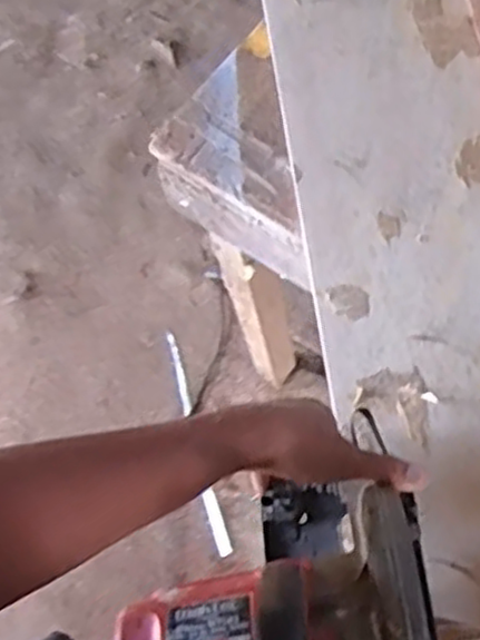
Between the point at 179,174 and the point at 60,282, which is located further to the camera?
the point at 60,282

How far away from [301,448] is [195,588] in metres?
0.13

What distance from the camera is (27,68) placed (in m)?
1.87

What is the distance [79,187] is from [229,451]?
4.386 feet

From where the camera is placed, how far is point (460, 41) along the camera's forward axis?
897mm

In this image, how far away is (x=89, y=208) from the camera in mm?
1748

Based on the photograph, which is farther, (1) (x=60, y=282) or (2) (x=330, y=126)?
(1) (x=60, y=282)

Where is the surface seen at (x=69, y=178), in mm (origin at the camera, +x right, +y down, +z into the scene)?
(-362, -308, 1796)

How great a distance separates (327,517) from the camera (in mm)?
662

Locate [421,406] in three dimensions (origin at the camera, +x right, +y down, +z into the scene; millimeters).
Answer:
(174, 83, 739)

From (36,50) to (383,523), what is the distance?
1.64m

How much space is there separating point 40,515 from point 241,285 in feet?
2.35

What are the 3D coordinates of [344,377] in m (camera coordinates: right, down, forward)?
(0.102, 0.056, 0.758)

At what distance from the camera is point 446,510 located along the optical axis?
699mm

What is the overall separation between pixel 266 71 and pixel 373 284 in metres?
0.30

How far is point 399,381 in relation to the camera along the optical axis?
75.2 cm

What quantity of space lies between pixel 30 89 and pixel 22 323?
568 millimetres

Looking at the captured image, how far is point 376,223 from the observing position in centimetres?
82.2

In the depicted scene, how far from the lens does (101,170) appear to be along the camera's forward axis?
1.79 metres

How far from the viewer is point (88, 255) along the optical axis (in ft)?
5.65
